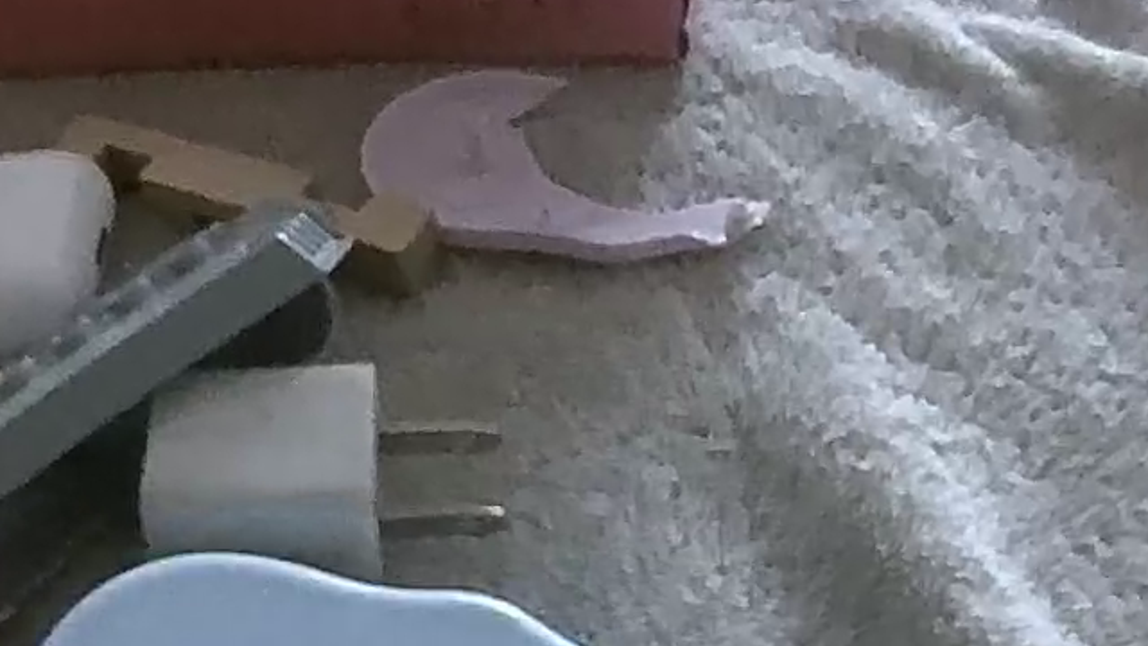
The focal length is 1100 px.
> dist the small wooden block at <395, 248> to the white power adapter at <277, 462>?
5.0 cm
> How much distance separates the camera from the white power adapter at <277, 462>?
13.1 cm
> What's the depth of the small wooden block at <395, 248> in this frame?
16.8 cm
